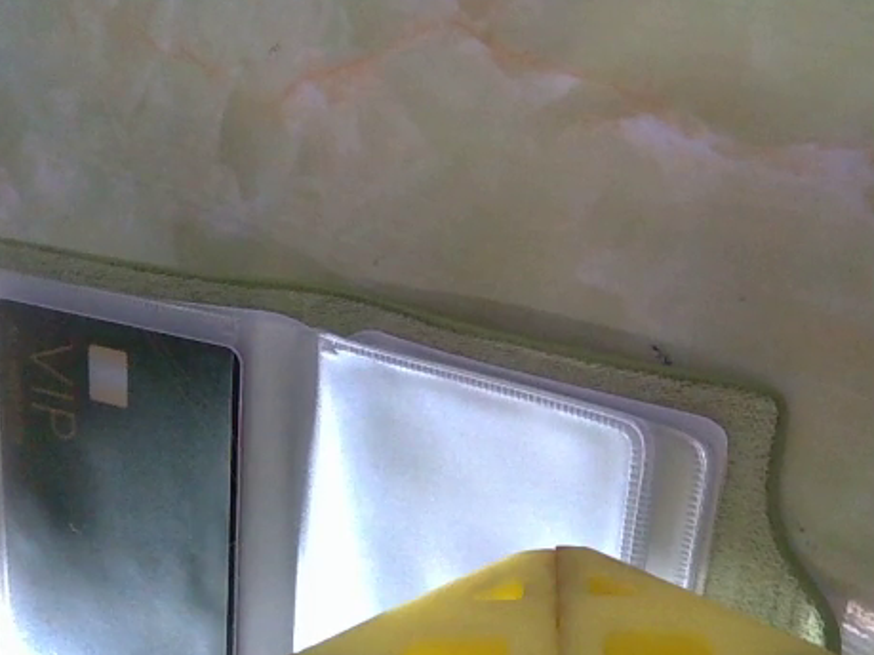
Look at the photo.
- the black VIP card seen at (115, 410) L-R distance from jaws: left 81 mm
- the black VIP card distance along gripper axis: 46 mm
